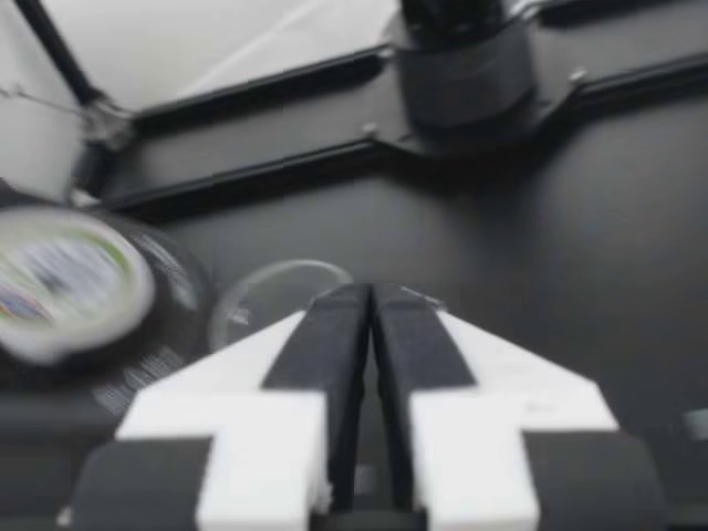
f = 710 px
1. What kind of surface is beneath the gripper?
A dark, smooth surface
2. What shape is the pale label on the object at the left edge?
The pale label looks round.
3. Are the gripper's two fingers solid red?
No, the gripper's fingers are black and white.
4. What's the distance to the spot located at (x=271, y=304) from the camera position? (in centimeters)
~49.5 cm
